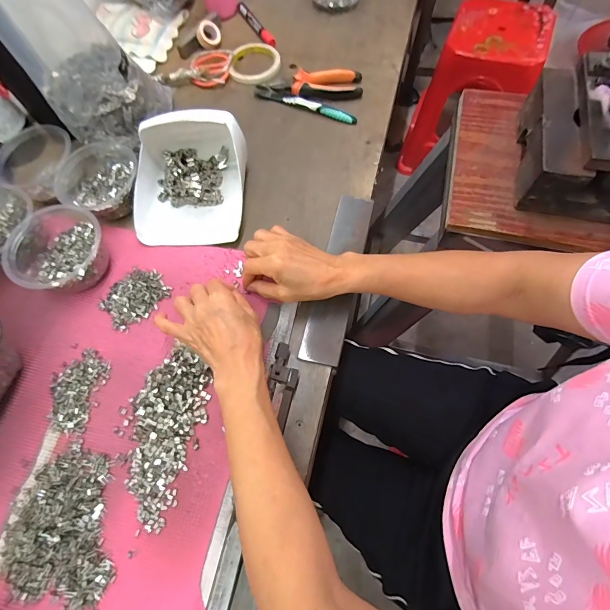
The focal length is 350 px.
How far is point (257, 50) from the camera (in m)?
0.62
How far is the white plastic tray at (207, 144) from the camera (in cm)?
48.3
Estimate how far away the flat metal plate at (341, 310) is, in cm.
46.2
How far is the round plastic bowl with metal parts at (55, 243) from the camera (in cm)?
45.0
